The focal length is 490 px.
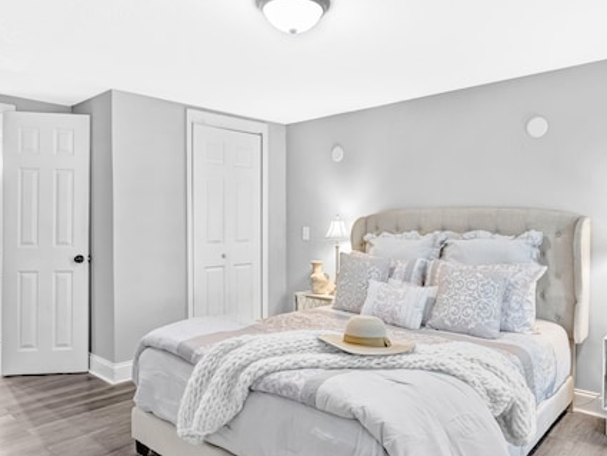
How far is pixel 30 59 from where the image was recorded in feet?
10.9

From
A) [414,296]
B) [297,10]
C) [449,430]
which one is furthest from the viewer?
[414,296]

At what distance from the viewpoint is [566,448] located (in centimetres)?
270

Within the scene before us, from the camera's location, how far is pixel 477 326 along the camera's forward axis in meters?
2.78

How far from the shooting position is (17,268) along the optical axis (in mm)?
4142

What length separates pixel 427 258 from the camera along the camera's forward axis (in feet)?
11.8

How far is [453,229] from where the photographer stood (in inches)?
149

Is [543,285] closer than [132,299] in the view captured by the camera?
Yes

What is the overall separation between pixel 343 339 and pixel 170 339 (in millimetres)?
920

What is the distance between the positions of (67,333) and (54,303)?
28 cm

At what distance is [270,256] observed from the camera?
522 cm

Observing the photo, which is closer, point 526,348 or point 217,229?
point 526,348

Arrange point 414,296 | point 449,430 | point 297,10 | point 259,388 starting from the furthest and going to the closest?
1. point 414,296
2. point 297,10
3. point 259,388
4. point 449,430

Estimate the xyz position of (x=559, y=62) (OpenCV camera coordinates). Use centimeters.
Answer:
(170, -109, 322)

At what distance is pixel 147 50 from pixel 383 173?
2206mm

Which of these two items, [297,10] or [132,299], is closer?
[297,10]

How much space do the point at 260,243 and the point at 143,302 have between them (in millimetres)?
1410

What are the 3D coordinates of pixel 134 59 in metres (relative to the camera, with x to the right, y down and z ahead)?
(-1.09, -1.09, 3.30)

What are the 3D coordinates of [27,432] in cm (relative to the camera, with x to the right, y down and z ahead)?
(-168, 125, 303)

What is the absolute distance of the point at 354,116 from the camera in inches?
184

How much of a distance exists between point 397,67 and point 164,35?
152 centimetres

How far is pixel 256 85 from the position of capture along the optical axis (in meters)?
3.86

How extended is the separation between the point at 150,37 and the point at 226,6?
0.67 meters
